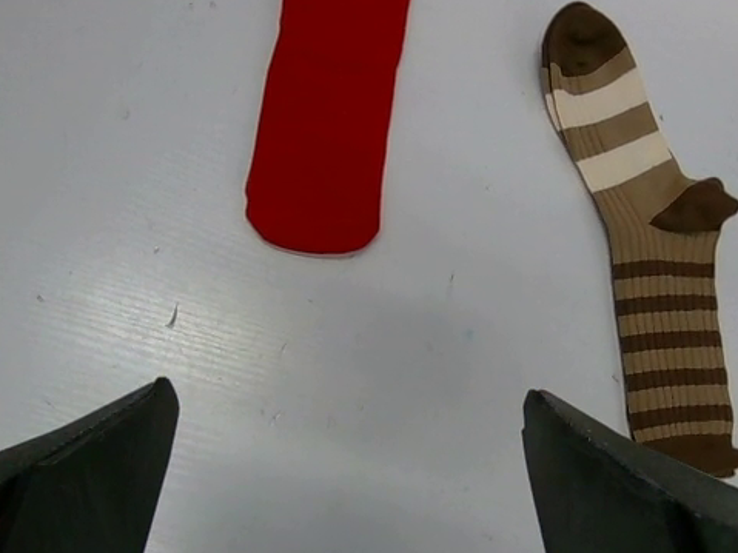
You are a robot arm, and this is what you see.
Prompt: If the wrist camera were remounted upside down, on which side of the brown-and-tan striped sock at (647,233) would the gripper show up in its photos, right or left?
Response: Right

Prompt: If this shot were printed on clear film and looked at from the front, would the brown-and-tan striped sock at (647,233) appear on the left or right of the red sock at (332,117)?
Response: Right

Prompt: When a scanner sweeps this picture from top to bottom, does it reach the red sock at (332,117) later than the brown-and-tan striped sock at (647,233)?
Response: No

